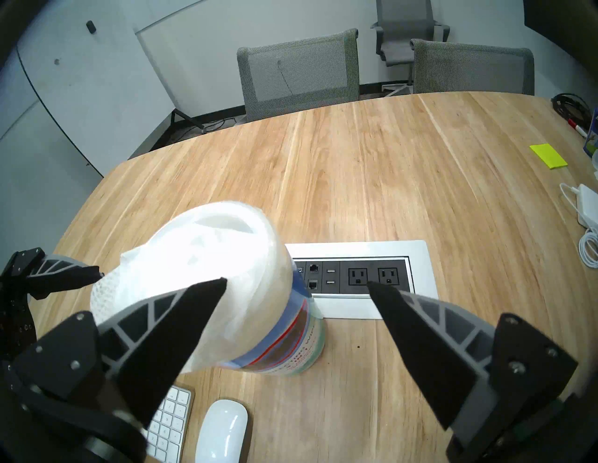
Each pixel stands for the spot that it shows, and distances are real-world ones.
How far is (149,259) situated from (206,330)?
6.7 cm

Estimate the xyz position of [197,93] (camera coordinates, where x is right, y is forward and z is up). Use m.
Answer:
(-1.057, 2.288, 1.426)

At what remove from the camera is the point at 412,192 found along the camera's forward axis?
40.0 cm

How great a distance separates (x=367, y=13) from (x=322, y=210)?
2.15 m

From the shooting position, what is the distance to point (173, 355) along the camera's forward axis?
7.2 cm

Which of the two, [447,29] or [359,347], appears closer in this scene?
[359,347]

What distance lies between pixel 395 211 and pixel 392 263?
3.98 inches

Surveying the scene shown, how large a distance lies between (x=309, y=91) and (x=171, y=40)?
2.11 meters

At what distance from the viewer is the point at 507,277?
0.27 m

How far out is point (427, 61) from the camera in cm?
57.4

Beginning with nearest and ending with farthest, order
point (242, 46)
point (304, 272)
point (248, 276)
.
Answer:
point (248, 276)
point (304, 272)
point (242, 46)

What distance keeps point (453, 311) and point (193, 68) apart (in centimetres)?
280.2

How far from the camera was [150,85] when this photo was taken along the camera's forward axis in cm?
199.7

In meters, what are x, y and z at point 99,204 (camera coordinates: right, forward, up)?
(-0.644, 0.660, 0.071)

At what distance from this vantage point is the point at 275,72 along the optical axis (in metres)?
0.78

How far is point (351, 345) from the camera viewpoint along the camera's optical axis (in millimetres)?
274

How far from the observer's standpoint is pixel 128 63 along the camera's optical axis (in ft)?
5.63

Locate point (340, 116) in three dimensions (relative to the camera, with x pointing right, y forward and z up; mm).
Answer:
(124, 617, 306)

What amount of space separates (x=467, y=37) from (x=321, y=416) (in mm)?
2540

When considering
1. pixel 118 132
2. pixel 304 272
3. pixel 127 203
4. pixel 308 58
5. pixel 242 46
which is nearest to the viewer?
pixel 304 272

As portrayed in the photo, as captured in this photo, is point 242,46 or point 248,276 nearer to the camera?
point 248,276

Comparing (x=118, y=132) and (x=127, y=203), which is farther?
(x=118, y=132)

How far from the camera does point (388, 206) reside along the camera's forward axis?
1.287 ft
